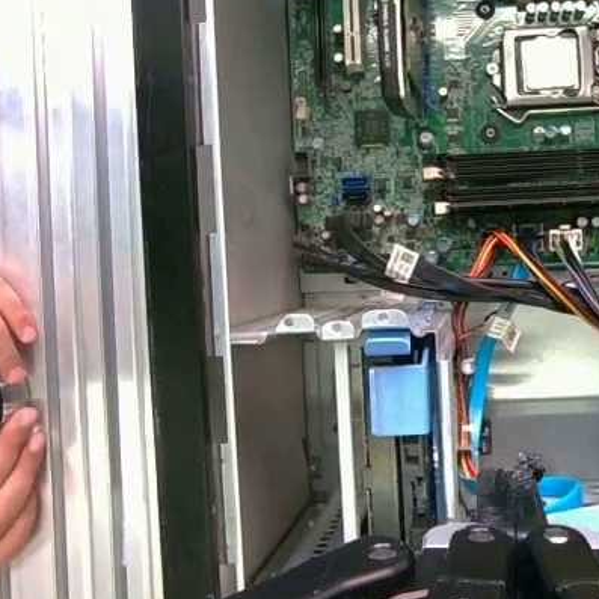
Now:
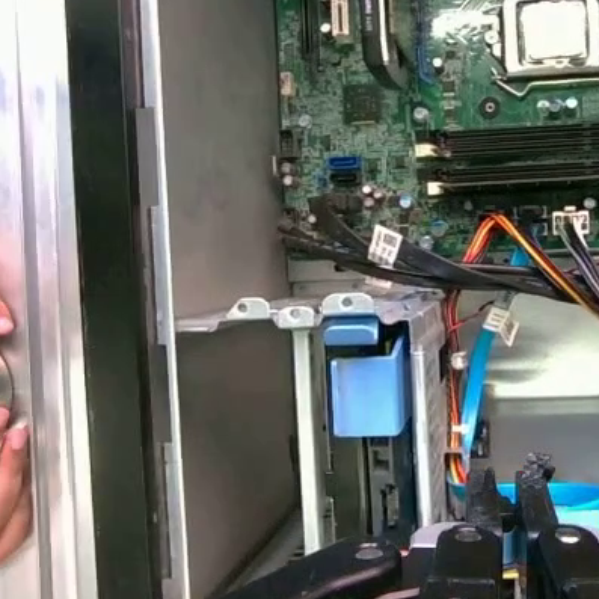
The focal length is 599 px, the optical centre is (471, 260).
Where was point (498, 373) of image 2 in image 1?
[496, 377]
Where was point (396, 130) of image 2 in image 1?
[403, 152]
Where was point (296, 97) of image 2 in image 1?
[309, 121]
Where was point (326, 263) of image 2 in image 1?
[338, 276]
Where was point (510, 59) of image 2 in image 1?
[509, 89]
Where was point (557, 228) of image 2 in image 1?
[553, 245]
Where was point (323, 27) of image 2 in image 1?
[336, 57]
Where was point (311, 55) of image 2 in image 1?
[324, 82]
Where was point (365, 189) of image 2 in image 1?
[376, 207]
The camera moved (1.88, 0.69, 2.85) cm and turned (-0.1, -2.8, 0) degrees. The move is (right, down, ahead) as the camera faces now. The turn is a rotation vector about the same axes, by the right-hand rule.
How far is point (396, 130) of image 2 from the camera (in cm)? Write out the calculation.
In image 1: (403, 152)
Lens distortion: small
With the camera's turn undone = (403, 152) rotated by (0.1, 2.8, 0) degrees = (432, 151)
Shift in x = 432 − 396 = 36 px
Pixels from centre = 432 − 471 = -39 px
Depth = (focal length × move right − pixels from centre × move ahead) ÷ shift = (599 × 1.88 − (-39) × 2.85) ÷ 36 = (1126.12 − (-111.15)) ÷ 36 = 1237.27 ÷ 36 = 34.4 cm
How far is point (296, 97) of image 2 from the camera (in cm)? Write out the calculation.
In image 1: (309, 121)
Lens distortion: small
With the camera's turn undone = (309, 121) rotated by (0.1, 2.8, 0) degrees = (340, 122)
Shift in x = 340 − 296 = 44 px
Pixels from centre = 340 − 471 = -131 px
Depth = (focal length × move right − pixels from centre × move ahead) ÷ shift = (599 × 1.88 − (-131) × 2.85) ÷ 44 = (1126.12 − (-373.35)) ÷ 44 = 1499.47 ÷ 44 = 34.1 cm
